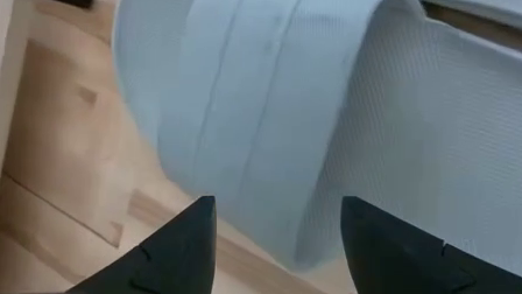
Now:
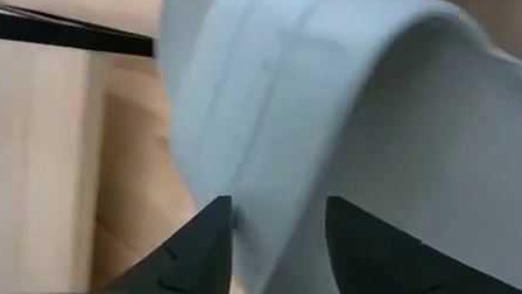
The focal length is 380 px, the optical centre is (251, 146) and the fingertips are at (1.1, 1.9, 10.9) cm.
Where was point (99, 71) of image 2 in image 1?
[25, 12]
